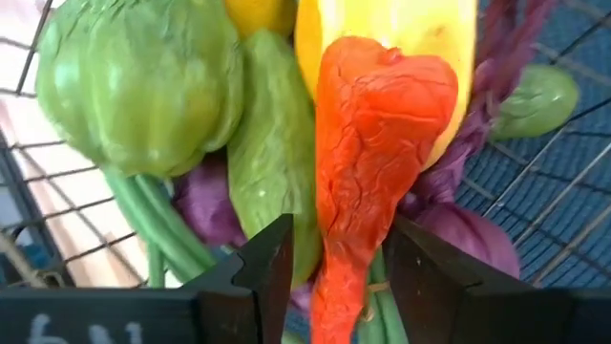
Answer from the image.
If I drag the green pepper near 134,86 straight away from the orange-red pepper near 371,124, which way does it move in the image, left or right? left
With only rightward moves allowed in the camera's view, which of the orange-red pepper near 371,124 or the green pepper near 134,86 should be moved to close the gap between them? the green pepper
